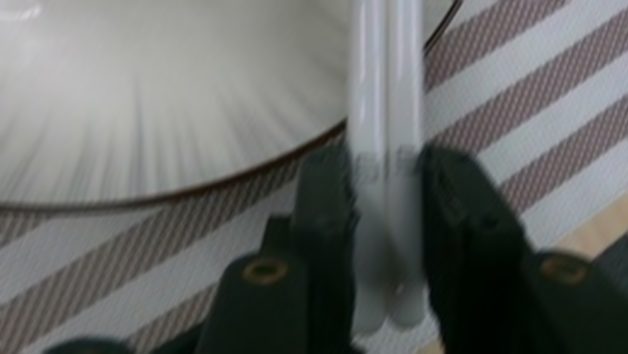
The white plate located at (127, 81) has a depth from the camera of 0.12m.
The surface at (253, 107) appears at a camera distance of 0.12m.
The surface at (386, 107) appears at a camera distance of 0.09m.
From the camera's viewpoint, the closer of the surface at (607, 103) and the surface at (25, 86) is the surface at (25, 86).
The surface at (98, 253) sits 0.13m from the camera.
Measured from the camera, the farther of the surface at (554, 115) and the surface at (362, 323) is the surface at (554, 115).
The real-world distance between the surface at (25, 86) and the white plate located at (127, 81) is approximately 0.02m.
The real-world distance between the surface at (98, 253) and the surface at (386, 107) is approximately 0.08m.
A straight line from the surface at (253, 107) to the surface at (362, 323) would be 0.05m long.
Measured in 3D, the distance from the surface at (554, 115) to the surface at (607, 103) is 0.02m.
